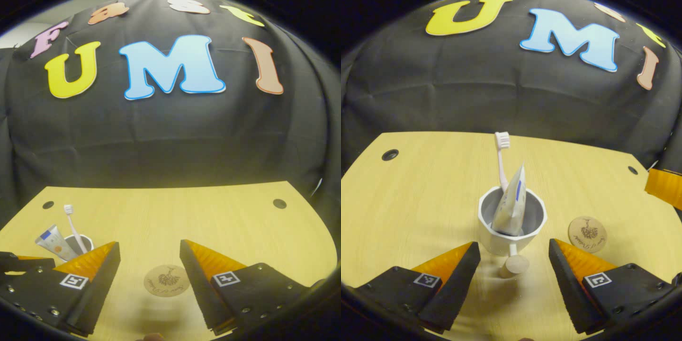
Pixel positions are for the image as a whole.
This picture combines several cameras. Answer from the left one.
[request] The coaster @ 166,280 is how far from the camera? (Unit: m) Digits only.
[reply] 0.218
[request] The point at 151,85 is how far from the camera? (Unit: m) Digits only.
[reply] 0.455
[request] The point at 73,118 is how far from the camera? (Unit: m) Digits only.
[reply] 0.510
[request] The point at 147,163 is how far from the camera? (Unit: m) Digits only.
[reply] 0.584
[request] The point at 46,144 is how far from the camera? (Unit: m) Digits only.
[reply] 0.547
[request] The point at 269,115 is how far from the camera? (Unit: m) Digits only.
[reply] 0.443
